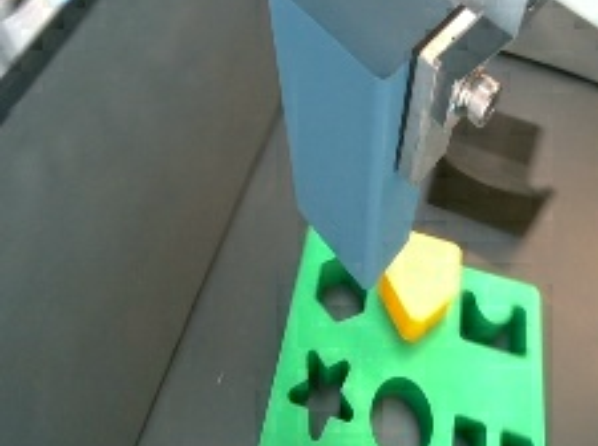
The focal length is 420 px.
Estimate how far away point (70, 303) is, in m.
0.35
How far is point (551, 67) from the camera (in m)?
0.60
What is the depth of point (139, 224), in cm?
40.2
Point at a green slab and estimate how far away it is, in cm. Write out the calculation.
Location: (485, 383)
Opposite edges: (278, 372), (541, 380)
Size in the image = sqrt((541 - 278)**2 + (380 - 372)**2) = 263 px
Actual size ~ 23.1 cm
Distance from the camera = focal length * actual size / size in the image = 420 * 23.1 / 263 = 36.9 cm
